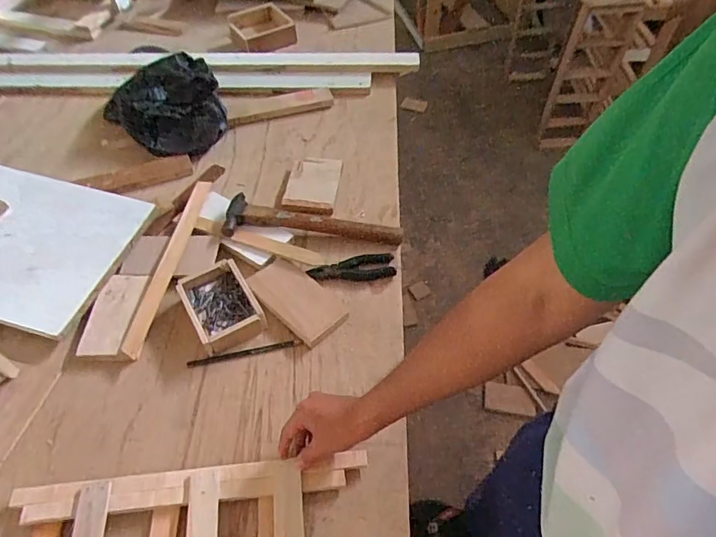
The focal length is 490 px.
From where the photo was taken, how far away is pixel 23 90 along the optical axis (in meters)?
1.154

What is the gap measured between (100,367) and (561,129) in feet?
6.546

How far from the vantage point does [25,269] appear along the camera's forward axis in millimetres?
775

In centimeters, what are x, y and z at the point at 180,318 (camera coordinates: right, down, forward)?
(-27.3, 7.7, 74.9)

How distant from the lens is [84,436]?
64.4 cm

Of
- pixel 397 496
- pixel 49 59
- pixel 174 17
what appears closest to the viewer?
pixel 397 496

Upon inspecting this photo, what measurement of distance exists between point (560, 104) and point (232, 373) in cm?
185.6

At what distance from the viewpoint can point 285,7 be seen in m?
1.351

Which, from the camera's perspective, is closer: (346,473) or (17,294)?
(346,473)

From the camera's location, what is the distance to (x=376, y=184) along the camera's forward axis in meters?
0.934

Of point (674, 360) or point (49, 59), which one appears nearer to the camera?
point (674, 360)

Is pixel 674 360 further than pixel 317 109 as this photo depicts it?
No

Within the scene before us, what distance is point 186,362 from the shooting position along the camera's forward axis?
70.9 centimetres

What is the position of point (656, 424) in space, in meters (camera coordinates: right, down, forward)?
(0.162, 0.085, 0.264)

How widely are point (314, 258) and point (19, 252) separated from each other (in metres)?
0.482

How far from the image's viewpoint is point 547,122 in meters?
2.079

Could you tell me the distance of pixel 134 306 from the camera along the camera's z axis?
2.505ft

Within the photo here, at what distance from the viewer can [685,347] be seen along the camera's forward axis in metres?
0.246

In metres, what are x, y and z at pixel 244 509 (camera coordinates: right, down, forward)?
(-0.136, 0.288, 0.582)

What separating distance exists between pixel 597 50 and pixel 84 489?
80.93 inches

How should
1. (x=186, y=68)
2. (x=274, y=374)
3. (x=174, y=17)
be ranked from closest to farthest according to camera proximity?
(x=274, y=374) < (x=186, y=68) < (x=174, y=17)

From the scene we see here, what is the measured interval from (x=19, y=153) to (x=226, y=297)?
0.616 meters

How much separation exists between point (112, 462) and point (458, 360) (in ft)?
1.531
